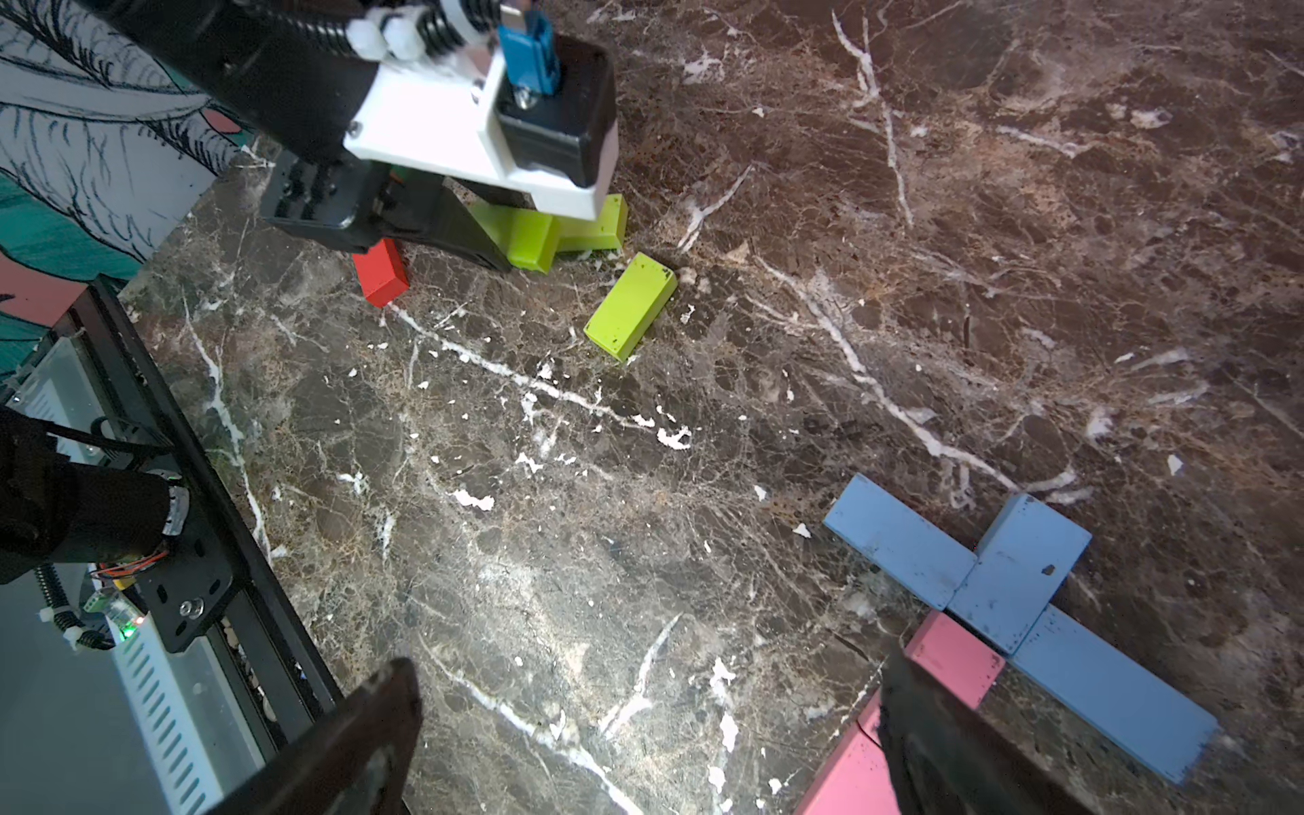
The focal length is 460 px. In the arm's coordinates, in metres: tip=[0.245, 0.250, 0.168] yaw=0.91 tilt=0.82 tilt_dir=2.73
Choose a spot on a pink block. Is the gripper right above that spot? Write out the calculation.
Pink block: pixel (853, 785)
Going straight down, the gripper lands at: (724, 624)
Offset right in the picture ≈ 0.054 m
Offset up in the picture ≈ -0.058 m
Picture right, in the arm's axes = (cos(yaw), sin(yaw)) = (cos(0.91), sin(0.91)) = (0.614, 0.790)
Picture up, in the arm's axes = (-sin(yaw), cos(yaw)) = (-0.790, 0.614)
Move = offset right × picture right + offset up × picture up = 0.054 × (0.614, 0.790) + (-0.058) × (-0.790, 0.614) = (0.079, 0.007) m
Target = tip + move = (0.245, 0.250) + (0.079, 0.007) = (0.324, 0.257) m
Distance to move = √(0.079² + 0.007²) = 0.079 m
Lined up (within 0.02 m)? 0.079 ≥ 0.02, so no
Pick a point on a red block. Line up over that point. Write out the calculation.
Red block: pixel (382, 273)
Going straight down, the gripper lands at: (724, 624)
Offset right in the picture ≈ -0.247 m
Offset up in the picture ≈ 0.228 m
Picture right, in the arm's axes = (cos(yaw), sin(yaw)) = (cos(0.91), sin(0.91)) = (0.614, 0.790)
Picture up, in the arm's axes = (-sin(yaw), cos(yaw)) = (-0.790, 0.614)
Move = offset right × picture right + offset up × picture up = -0.247 × (0.614, 0.790) + 0.228 × (-0.790, 0.614) = (-0.332, -0.055) m
Target = tip + move = (0.245, 0.250) + (-0.332, -0.055) = (-0.087, 0.195) m
Distance to move = √((-0.332)² + (-0.055)²) = 0.337 m
Lined up before moving (within 0.02 m)? 0.337 ≥ 0.02, so no
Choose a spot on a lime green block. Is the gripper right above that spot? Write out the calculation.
Lime green block: pixel (645, 286)
Going straight down, the gripper lands at: (724, 624)
Offset right in the picture ≈ -0.037 m
Offset up in the picture ≈ 0.181 m
Picture right, in the arm's axes = (cos(yaw), sin(yaw)) = (cos(0.91), sin(0.91)) = (0.614, 0.790)
Picture up, in the arm's axes = (-sin(yaw), cos(yaw)) = (-0.790, 0.614)
Move = offset right × picture right + offset up × picture up = -0.037 × (0.614, 0.790) + 0.181 × (-0.790, 0.614) = (-0.166, 0.082) m
Target = tip + move = (0.245, 0.250) + (-0.166, 0.082) = (0.079, 0.332) m
Distance to move = √((-0.166)² + 0.082²) = 0.185 m
Lined up (within 0.02 m)? 0.185 ≥ 0.02, so no
